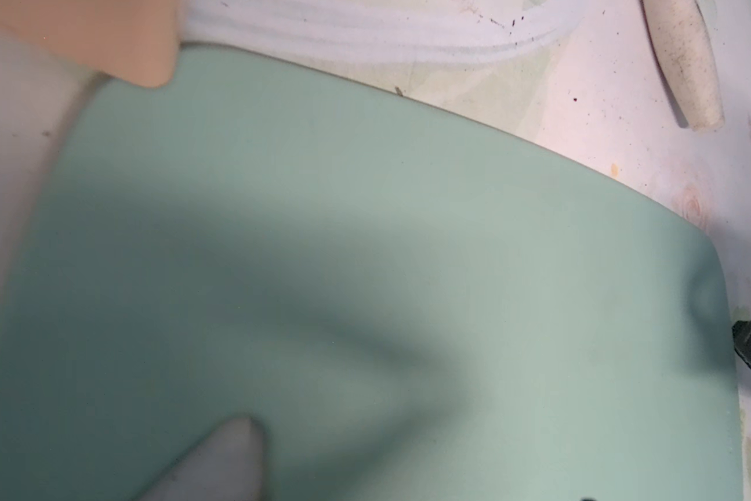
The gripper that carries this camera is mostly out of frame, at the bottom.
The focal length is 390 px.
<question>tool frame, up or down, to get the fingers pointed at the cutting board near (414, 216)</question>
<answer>Up.</answer>
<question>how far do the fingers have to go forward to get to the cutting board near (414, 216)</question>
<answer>About 0.060m.</answer>
